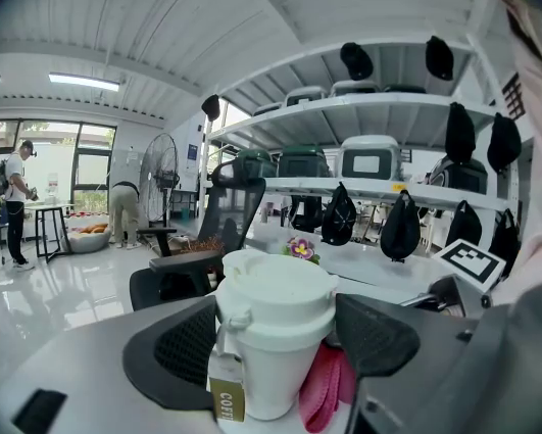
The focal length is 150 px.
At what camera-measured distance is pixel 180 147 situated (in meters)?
3.82

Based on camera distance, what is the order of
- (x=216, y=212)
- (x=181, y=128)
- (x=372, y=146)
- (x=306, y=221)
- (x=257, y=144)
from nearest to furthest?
(x=372, y=146) → (x=216, y=212) → (x=257, y=144) → (x=306, y=221) → (x=181, y=128)

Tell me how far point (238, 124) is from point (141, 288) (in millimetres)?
1164

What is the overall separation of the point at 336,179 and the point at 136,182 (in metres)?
3.98

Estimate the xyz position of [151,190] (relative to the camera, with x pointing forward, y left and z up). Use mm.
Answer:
(1216, 1097, 254)

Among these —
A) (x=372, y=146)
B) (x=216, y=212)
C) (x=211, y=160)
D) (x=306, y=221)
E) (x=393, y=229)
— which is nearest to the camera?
(x=393, y=229)

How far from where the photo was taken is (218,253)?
52.5 centimetres

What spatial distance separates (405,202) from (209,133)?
1455 millimetres

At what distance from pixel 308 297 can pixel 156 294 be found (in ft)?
2.55

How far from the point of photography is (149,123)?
297.9cm

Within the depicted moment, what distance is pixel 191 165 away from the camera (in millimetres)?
4201

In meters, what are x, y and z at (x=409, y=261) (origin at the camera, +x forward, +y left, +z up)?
(0.668, -0.781, -0.246)

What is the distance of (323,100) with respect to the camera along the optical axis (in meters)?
0.67

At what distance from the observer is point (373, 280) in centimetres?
53.0

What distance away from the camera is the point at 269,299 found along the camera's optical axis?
6.4 centimetres

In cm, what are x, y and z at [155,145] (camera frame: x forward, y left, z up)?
(115.1, 104.1, 65.7)

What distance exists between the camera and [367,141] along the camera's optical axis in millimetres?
640

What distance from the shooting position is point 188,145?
4020 mm

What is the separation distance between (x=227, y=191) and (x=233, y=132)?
1.692 ft

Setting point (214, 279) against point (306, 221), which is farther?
point (306, 221)

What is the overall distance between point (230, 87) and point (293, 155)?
0.92 metres

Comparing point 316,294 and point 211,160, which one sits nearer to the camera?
point 316,294

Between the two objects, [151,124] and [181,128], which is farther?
[181,128]
